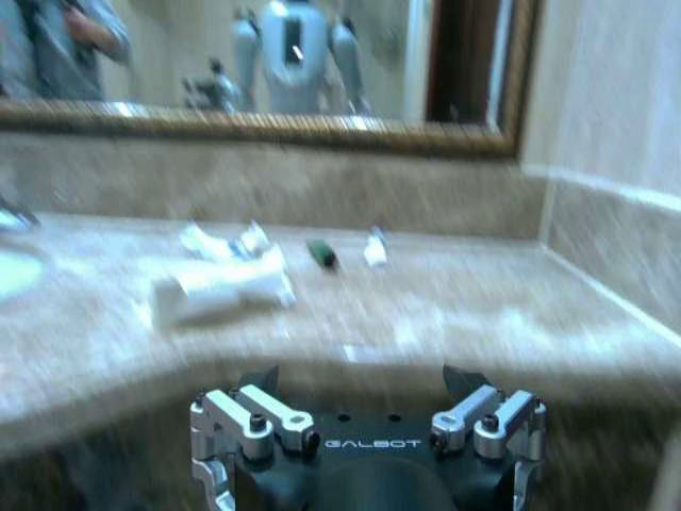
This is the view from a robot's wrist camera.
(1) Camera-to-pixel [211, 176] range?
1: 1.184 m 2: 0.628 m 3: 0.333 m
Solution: 2
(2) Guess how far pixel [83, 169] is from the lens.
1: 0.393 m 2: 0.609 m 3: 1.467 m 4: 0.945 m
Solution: 2
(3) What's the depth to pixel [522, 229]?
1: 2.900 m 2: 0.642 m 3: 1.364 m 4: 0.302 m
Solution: 2
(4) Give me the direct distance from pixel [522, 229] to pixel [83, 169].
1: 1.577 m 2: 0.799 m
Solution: 2
